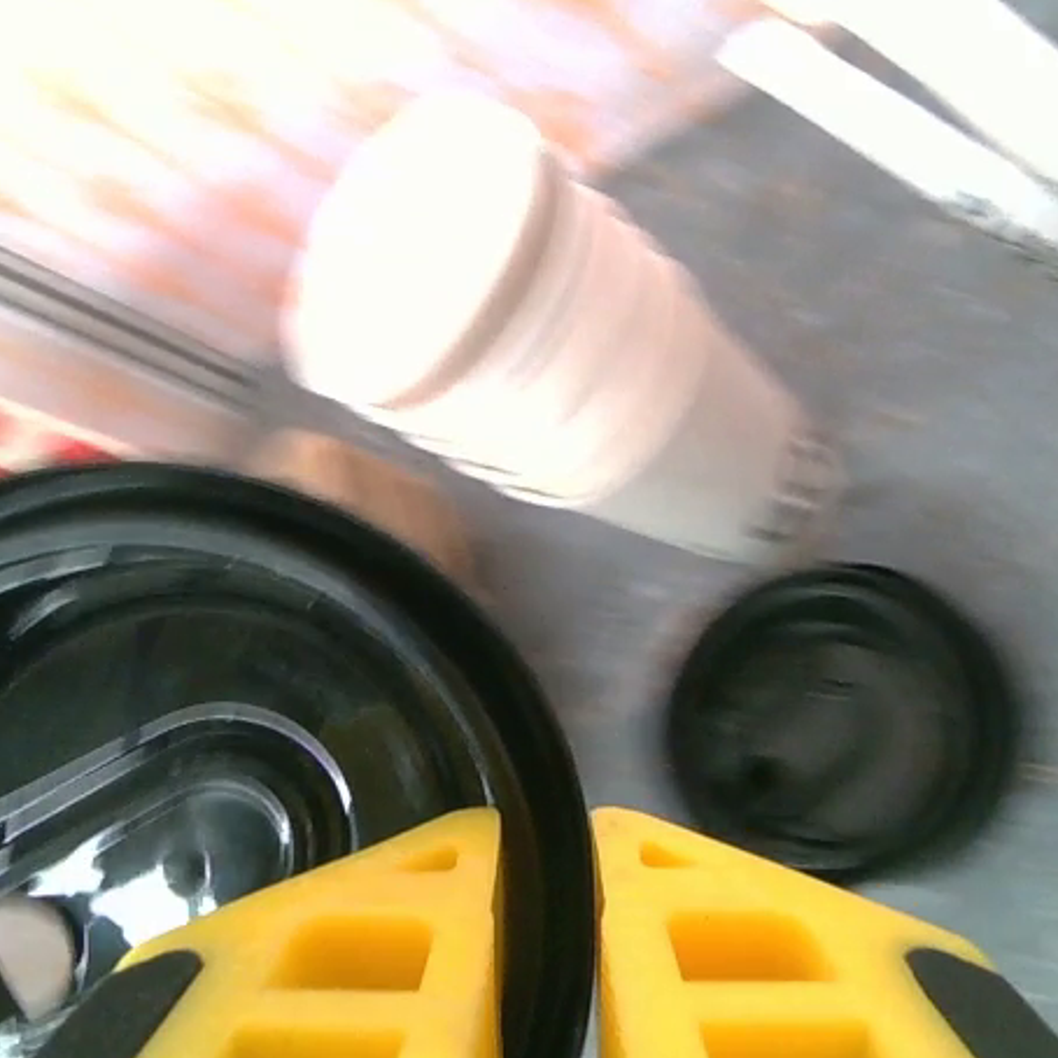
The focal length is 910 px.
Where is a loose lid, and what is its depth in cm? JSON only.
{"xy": [844, 711], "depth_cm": 26.0}
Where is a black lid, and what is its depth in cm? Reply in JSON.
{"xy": [147, 728], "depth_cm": 10.4}
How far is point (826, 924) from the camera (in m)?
0.068
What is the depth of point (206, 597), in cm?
10.1
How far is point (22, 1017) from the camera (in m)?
0.102
